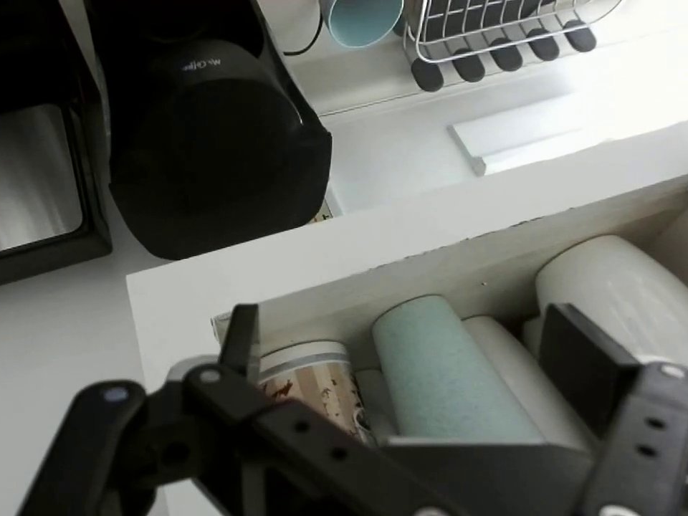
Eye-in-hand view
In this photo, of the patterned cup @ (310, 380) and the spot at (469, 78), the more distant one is the spot at (469, 78).
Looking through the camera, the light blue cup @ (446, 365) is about 31.2 cm away.
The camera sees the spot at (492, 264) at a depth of 34.2 cm.
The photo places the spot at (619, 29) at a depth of 91.1 cm.
